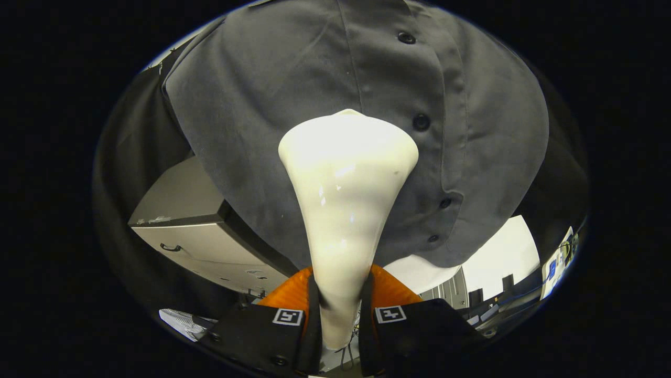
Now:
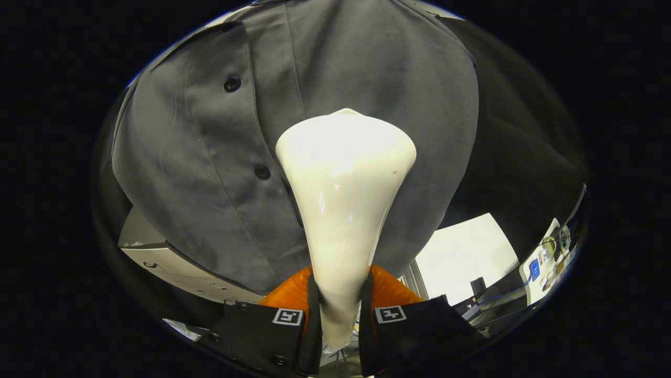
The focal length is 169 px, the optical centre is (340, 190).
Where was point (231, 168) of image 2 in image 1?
[393, 104]
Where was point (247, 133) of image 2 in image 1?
[424, 75]
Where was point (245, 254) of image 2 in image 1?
hidden
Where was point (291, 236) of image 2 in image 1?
[424, 198]
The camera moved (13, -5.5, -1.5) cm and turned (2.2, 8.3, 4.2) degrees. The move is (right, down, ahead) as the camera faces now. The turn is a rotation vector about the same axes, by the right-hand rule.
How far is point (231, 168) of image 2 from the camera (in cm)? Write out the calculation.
Same point in image 1: (393, 104)
Lens distortion: too large to triangulate
Depth ≈ 14.2 cm
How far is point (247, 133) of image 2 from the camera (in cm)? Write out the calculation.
Same point in image 1: (424, 75)
Lens distortion: too large to triangulate
Depth ≈ 12.4 cm
